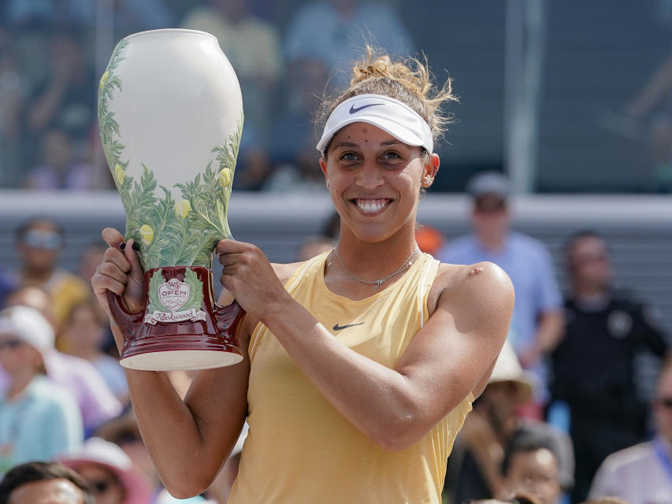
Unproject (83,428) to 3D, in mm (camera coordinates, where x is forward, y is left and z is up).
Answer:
(11485, 1208, -844)

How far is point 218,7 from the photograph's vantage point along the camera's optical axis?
16761mm

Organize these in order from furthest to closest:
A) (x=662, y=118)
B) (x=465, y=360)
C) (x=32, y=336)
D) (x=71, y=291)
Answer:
(x=662, y=118)
(x=71, y=291)
(x=32, y=336)
(x=465, y=360)

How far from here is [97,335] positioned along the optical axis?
12.7 metres

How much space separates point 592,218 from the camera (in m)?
17.2

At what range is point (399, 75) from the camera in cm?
510

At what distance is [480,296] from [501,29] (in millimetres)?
12607

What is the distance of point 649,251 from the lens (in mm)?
17373

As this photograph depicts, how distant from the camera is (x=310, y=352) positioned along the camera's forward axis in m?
4.36

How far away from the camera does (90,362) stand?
41.5 feet

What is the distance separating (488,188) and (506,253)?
1.43 ft

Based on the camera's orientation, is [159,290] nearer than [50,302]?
Yes

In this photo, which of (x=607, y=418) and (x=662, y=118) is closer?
(x=607, y=418)

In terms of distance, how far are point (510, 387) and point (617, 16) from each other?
6459 millimetres

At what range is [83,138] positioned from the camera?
17239mm

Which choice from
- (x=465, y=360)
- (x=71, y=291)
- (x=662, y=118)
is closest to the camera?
(x=465, y=360)

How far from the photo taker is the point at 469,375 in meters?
4.57

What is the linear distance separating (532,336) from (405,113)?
859 centimetres

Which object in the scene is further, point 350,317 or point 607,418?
point 607,418

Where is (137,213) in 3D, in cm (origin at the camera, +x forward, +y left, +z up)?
(485, 40, 8)

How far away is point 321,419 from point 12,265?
1319cm

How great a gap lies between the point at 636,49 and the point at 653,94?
0.34m

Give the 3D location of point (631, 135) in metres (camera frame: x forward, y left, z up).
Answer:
(16.86, -2.07, 0.82)
